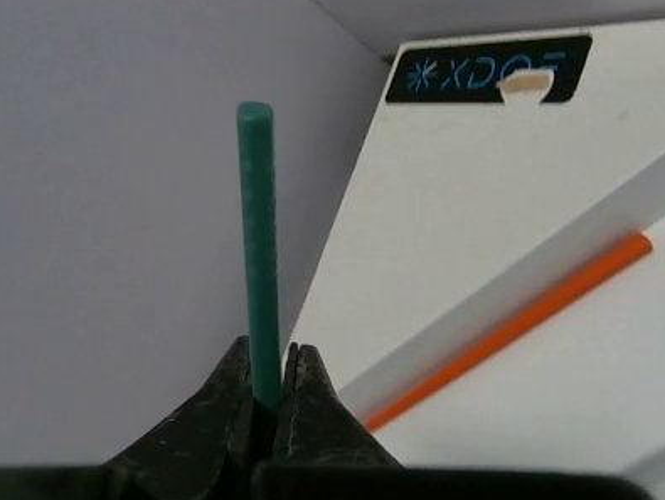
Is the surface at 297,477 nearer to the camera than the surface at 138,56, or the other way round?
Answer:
the surface at 297,477
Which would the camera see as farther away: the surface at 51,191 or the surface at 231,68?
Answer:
the surface at 231,68
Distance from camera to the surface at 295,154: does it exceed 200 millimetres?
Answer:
yes
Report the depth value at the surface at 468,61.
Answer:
roughly 339 millimetres
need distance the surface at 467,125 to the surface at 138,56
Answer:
roughly 160 millimetres
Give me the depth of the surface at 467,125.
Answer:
roughly 326 millimetres
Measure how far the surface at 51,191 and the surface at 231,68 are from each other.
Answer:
roughly 114 millimetres
